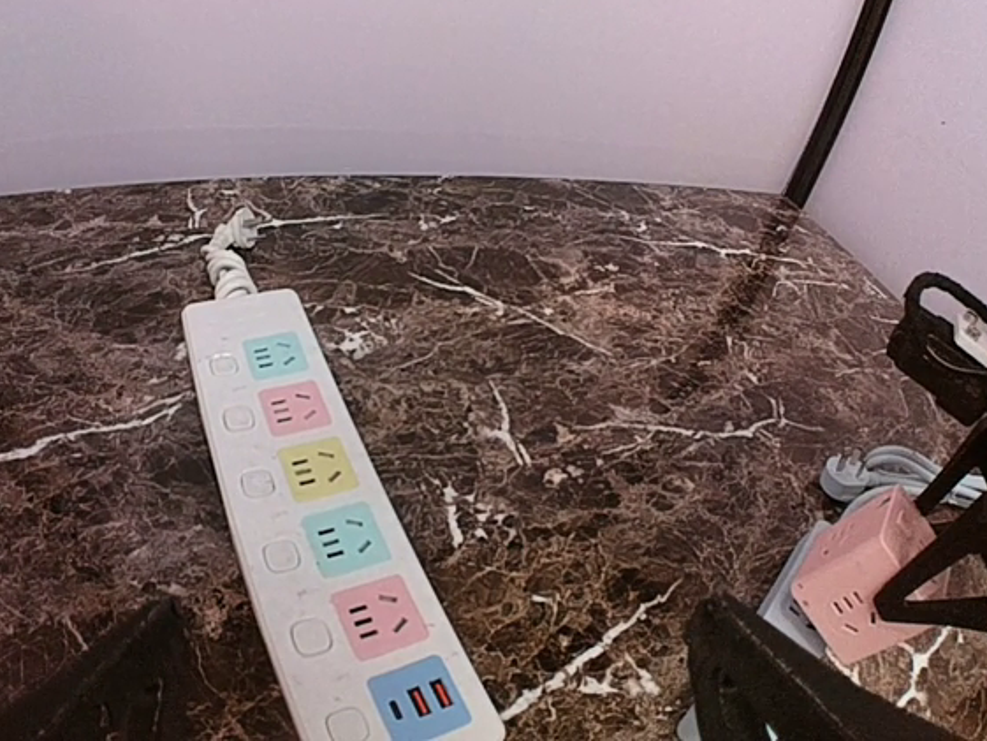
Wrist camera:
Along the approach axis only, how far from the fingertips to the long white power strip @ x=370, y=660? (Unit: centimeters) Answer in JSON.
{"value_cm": 8.4}
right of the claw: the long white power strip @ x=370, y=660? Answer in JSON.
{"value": false}
